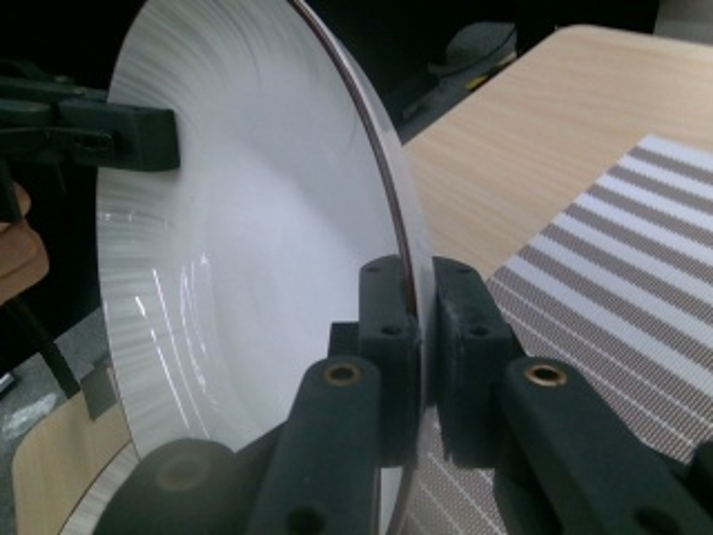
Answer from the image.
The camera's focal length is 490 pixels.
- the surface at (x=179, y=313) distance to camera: 20.6 centimetres
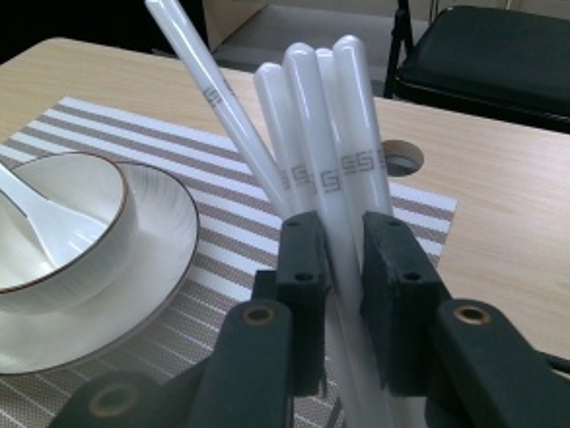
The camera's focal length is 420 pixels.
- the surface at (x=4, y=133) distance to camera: 47.6 centimetres
